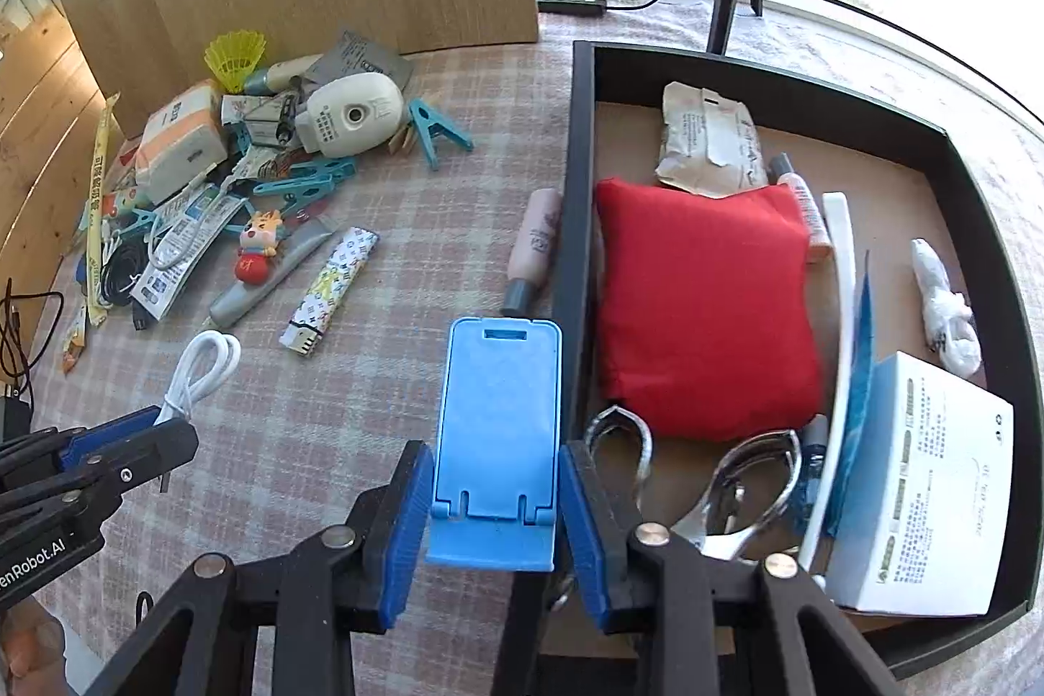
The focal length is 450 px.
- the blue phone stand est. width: 32 millimeters
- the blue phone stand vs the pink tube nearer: the blue phone stand
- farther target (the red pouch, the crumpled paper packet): the crumpled paper packet
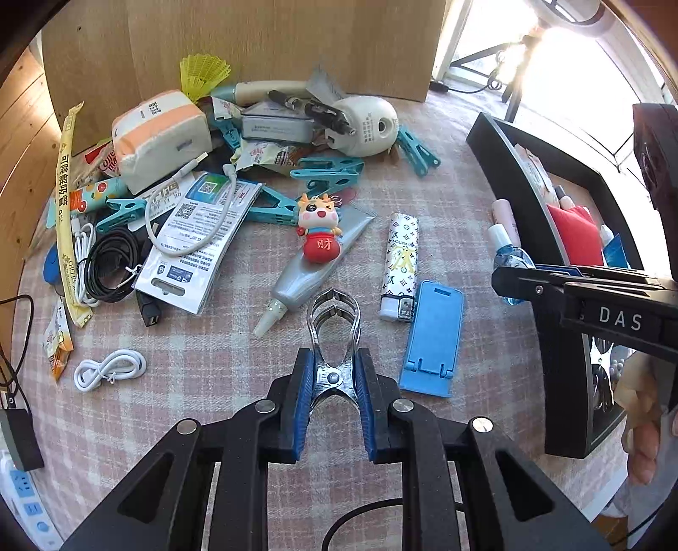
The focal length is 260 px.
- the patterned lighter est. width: 22 millimeters
